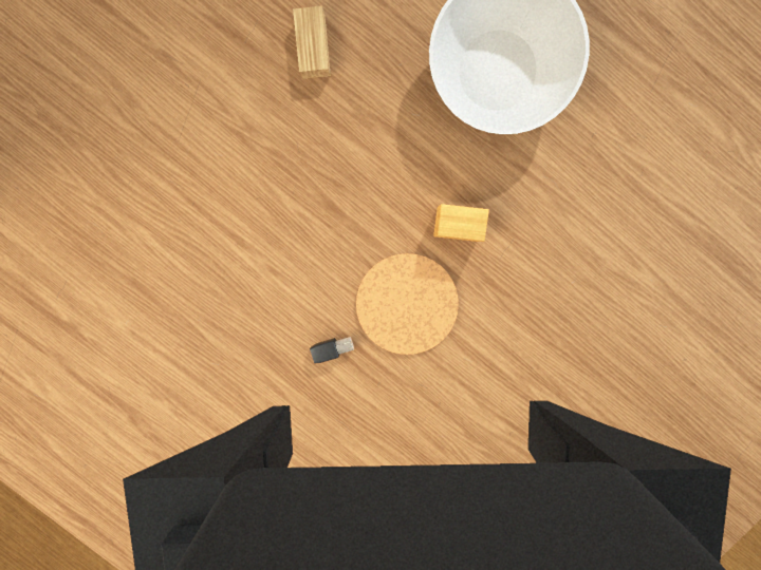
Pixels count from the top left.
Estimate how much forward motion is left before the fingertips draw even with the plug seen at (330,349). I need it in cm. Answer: 23.5 cm
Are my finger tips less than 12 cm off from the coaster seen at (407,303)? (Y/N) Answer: N
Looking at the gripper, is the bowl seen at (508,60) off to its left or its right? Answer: Right
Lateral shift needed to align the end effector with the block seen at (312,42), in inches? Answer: Left: 2.8 in
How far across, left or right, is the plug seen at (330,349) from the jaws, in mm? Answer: Left: 59 mm
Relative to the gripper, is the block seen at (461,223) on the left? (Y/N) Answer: N
